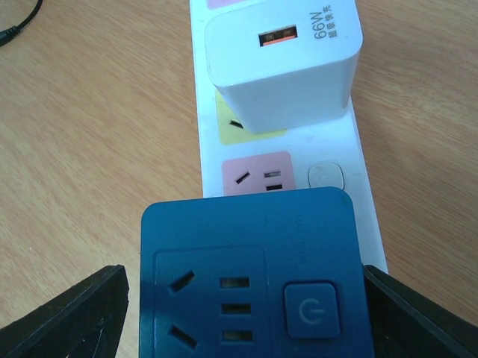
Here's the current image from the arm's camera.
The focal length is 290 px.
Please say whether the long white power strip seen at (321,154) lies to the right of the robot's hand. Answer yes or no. yes
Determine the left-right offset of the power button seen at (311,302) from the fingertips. Approximately 1.8cm to the right.
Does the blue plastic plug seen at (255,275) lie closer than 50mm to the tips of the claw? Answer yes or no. yes
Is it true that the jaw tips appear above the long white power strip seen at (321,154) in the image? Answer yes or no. No.
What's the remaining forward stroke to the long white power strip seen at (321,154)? Estimated 4.4cm.
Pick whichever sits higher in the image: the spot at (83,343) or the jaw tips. In the image, the jaw tips appear higher than the spot at (83,343).
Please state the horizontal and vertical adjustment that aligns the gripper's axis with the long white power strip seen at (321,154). Move the gripper 3.4cm to the right and 2.7cm up.
